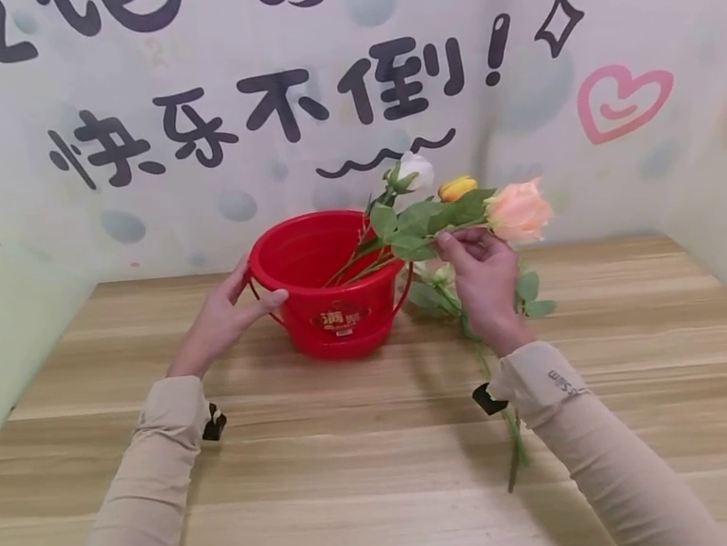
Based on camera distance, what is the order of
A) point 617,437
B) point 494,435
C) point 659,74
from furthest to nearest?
point 659,74 → point 494,435 → point 617,437

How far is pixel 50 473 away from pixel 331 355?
13.91 inches

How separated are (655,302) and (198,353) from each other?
1.999ft

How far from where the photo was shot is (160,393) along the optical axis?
401 millimetres

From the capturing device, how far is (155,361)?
24.73 inches

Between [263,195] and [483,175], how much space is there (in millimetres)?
337

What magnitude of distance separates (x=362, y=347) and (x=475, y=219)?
0.225 meters

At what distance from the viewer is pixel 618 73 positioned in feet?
2.065

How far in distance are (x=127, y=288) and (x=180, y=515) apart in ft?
1.699

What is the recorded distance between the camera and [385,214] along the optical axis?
1.713 feet

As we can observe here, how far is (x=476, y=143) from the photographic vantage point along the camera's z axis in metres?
0.659

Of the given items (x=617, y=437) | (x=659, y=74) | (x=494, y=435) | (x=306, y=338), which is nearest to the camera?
(x=617, y=437)

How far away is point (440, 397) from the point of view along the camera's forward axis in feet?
1.791

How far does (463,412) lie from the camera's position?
0.525 metres

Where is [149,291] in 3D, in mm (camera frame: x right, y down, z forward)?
(-371, 35, 766)

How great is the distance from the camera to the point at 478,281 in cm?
42.2

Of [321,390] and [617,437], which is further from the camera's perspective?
[321,390]

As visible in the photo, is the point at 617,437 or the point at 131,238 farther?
the point at 131,238

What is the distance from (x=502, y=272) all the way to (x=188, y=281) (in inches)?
22.52

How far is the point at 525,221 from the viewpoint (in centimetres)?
43.6

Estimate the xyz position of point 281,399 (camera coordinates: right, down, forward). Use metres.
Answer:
(-0.105, 0.178, 0.564)

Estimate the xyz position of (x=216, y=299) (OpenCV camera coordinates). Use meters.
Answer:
(-0.162, 0.032, 0.491)

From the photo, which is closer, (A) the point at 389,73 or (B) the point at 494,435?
(B) the point at 494,435
